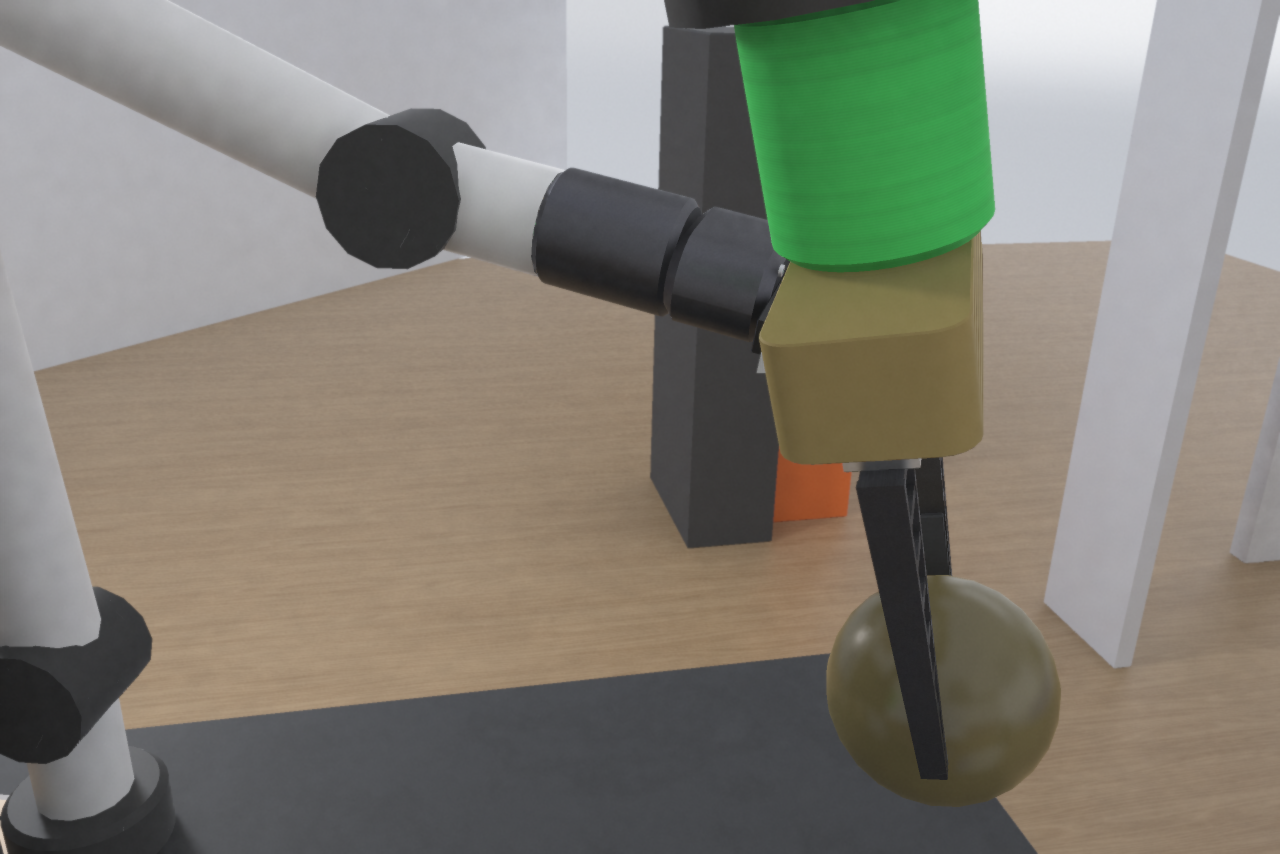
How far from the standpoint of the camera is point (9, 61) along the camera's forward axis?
10.328 feet

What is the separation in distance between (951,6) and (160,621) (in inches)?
85.97

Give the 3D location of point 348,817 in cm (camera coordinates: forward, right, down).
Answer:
(60.2, -16.2, 21.8)

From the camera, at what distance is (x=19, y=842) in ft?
1.761

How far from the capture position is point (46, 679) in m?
0.502

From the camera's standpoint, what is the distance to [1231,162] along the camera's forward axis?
65.97 inches

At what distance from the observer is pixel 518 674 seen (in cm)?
196.9

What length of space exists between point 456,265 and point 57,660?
14.512 feet

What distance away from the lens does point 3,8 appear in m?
0.414

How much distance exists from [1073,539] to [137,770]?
1907 mm

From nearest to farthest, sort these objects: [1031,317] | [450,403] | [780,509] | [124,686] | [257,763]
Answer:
1. [124,686]
2. [257,763]
3. [780,509]
4. [450,403]
5. [1031,317]

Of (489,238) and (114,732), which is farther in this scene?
(114,732)

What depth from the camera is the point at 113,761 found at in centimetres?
55.3

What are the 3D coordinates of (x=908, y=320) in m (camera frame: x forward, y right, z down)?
(0.212, 0.053, -0.021)

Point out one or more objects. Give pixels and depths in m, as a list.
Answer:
- ball (976, 695): 0.288 m

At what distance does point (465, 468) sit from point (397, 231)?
2.379 m

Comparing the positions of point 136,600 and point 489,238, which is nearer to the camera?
point 489,238

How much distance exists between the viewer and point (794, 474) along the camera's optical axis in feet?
8.247
